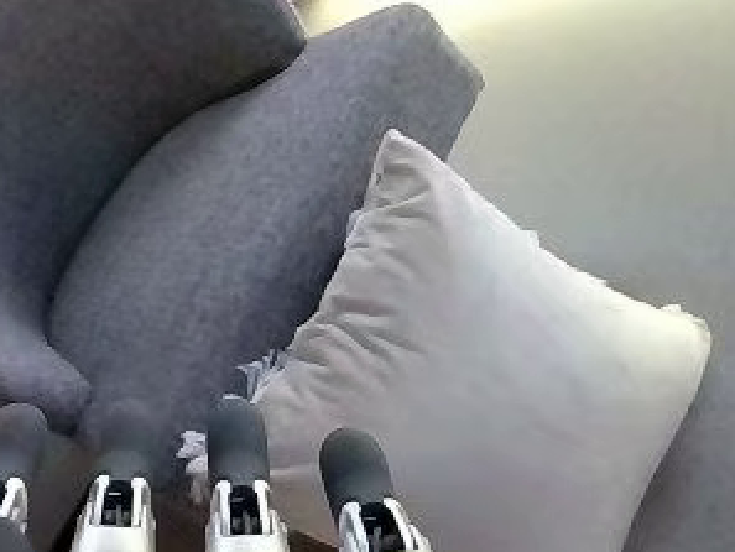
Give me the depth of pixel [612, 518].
77.1 cm
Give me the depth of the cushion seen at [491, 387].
72.7 cm
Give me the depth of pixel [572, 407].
75.9 cm
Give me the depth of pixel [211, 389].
75.1 cm
